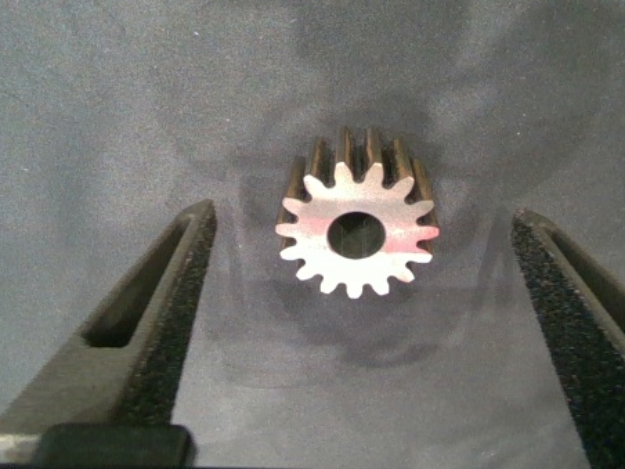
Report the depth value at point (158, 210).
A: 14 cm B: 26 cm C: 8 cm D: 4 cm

A

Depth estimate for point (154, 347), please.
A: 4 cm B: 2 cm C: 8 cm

C

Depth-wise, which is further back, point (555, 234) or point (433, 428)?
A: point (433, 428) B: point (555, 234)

A

